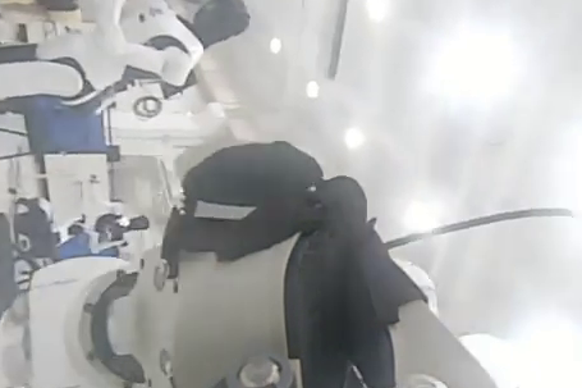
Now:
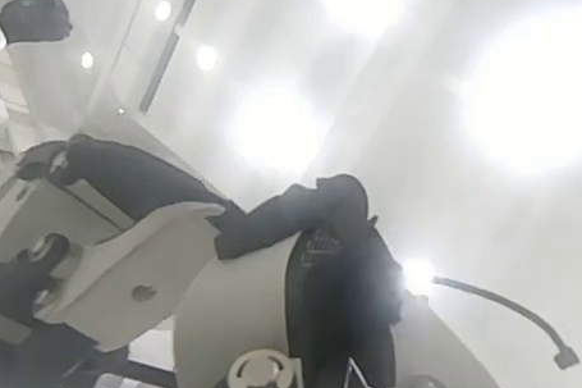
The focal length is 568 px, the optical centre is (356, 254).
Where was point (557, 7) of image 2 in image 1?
out of view
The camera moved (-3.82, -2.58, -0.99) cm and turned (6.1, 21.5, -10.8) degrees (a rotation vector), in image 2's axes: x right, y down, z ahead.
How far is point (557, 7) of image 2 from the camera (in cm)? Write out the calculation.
Match in image 1: out of view, so can't triangulate
Depth by eye ≈ 418.7 cm
